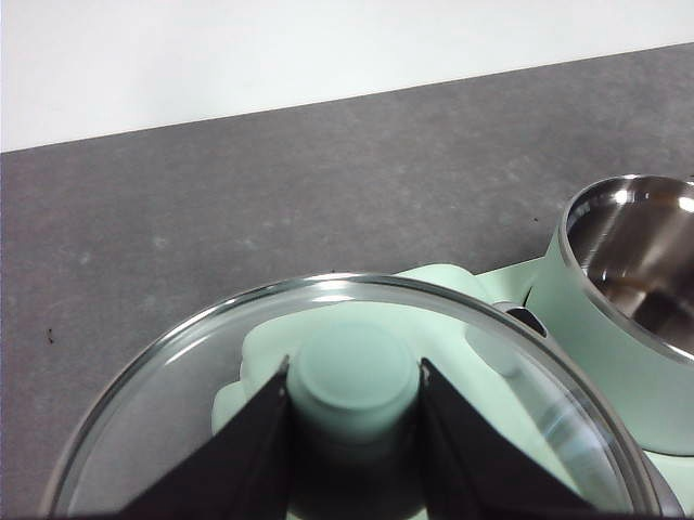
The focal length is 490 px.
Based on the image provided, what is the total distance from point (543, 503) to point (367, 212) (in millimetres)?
439

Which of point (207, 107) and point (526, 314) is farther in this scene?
point (207, 107)

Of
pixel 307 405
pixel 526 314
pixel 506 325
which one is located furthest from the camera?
pixel 526 314

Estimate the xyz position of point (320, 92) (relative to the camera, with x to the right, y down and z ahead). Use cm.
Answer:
(-4.5, -22.0, 64.4)

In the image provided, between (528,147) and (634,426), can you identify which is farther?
(528,147)

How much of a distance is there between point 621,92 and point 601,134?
0.427ft

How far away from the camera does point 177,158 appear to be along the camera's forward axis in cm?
55.2

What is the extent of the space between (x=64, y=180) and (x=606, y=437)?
541 mm

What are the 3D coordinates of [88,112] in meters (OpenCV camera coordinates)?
(-0.297, -0.166, 0.551)

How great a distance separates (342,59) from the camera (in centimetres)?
62.4

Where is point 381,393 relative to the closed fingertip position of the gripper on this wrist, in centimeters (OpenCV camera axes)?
(0.5, -0.1, -1.6)

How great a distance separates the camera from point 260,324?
0.20 meters

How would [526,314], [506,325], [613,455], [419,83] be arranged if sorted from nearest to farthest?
1. [613,455]
2. [506,325]
3. [526,314]
4. [419,83]

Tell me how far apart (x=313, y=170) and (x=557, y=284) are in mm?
328

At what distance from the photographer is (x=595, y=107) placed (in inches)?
26.49

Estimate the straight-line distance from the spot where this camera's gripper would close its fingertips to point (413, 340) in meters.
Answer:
0.08

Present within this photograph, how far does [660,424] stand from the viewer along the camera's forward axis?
271mm

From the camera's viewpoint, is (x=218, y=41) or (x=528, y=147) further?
(x=528, y=147)

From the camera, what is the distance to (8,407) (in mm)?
345

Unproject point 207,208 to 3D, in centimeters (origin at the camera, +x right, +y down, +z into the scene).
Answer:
(-14.9, -5.3, 49.9)

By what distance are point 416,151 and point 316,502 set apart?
1.673 ft

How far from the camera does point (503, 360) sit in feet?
0.64

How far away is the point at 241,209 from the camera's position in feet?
1.64

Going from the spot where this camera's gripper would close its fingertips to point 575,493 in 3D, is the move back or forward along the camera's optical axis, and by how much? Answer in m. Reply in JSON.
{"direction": "back", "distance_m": 0.044}

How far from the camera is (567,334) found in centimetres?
29.0

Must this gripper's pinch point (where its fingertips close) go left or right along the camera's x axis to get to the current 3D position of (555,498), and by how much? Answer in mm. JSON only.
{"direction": "right", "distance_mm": 30}

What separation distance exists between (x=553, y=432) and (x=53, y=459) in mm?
312
